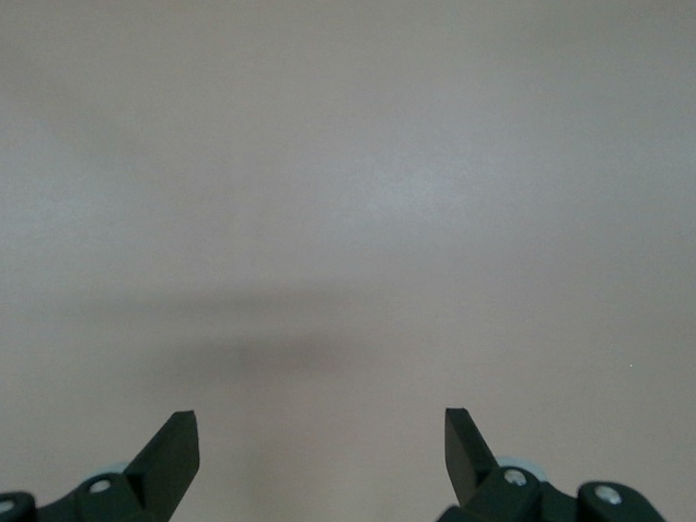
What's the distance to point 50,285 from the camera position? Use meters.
About 0.617 meters.
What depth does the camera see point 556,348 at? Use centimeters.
Close to 61.4 centimeters.
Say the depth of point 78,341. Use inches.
24.5 inches.
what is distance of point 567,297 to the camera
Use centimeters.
Close to 60.7 centimeters.
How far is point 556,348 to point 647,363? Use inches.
It's about 5.4 inches.
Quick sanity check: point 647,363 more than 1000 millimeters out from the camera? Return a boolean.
False
